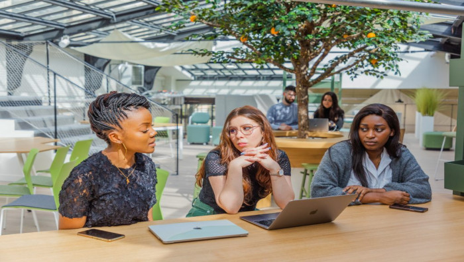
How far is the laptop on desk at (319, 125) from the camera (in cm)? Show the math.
Edge pixels: (308, 125), (328, 125)
Physical size across the view ≈ 23.1 cm
Apparent size = 328 − 308 = 20 px
Focal length ≈ 470 px
Distance from the camera = focal length × physical size ÷ apparent size = 470 × 23.1 ÷ 20 = 542.9 cm
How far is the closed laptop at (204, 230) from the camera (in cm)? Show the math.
Edge pixels: (153, 235), (242, 227)
Physical size across the view ≈ 30.5 cm
Apparent size = √((242 − 153)² + (235 − 227)²) = 89 px
Distance from the camera = focal length × physical size ÷ apparent size = 470 × 30.5 ÷ 89 = 161.1 cm
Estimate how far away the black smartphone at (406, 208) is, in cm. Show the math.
Edge pixels: (390, 205), (427, 210)
Physical size across the view ≈ 16.9 cm
Apparent size = √((427 − 390)² + (210 − 205)²) = 37 px
Distance from the camera = focal length × physical size ÷ apparent size = 470 × 16.9 ÷ 37 = 214.7 cm
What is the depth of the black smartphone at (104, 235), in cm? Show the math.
Edge pixels: (77, 233), (124, 236)
Physical size across the view ≈ 15.7 cm
Apparent size = √((124 − 77)² + (236 − 233)²) = 47 px
Distance from the camera = focal length × physical size ÷ apparent size = 470 × 15.7 ÷ 47 = 157.0 cm
